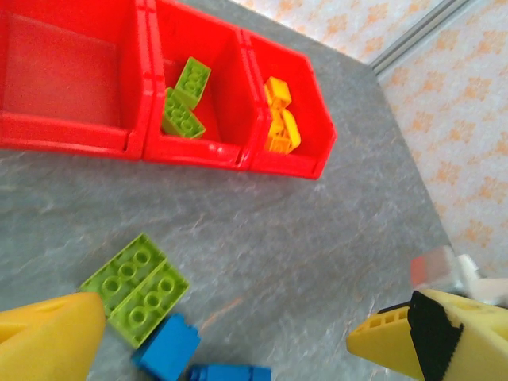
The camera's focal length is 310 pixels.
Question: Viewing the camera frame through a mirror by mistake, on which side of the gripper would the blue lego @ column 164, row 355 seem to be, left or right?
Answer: Right.

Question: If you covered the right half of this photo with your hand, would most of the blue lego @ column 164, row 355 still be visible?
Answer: Yes.

